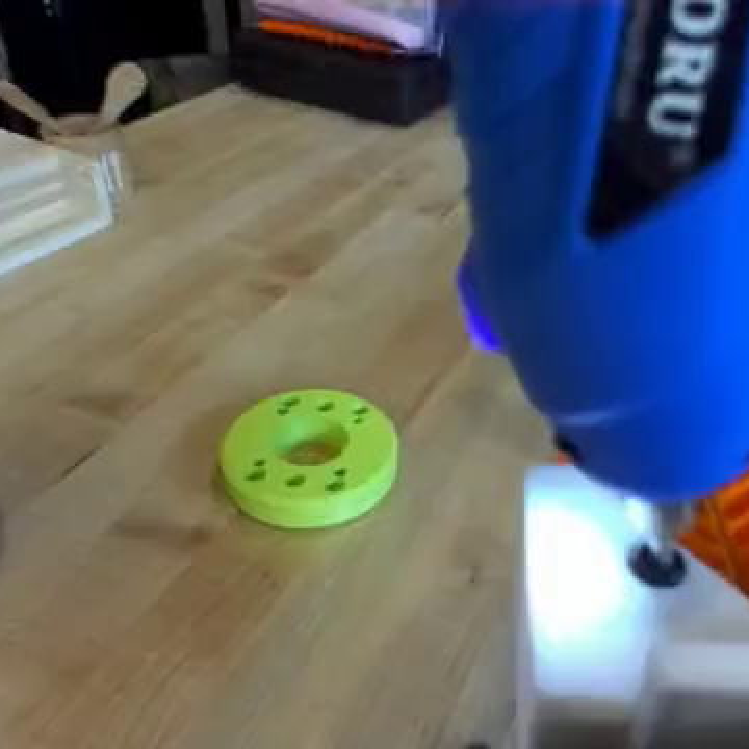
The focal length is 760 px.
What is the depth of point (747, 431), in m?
0.116
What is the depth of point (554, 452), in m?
0.431
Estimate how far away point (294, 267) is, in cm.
57.3
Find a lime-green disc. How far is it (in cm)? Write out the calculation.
Location: (308, 454)
Edges: (219, 458), (396, 458)
Size in the image = 396 - 219 = 177 px
Real size ≈ 8.8 cm
Distance = focal length × real size / size in the image = 760 × 8.8 / 177 = 37.8 cm
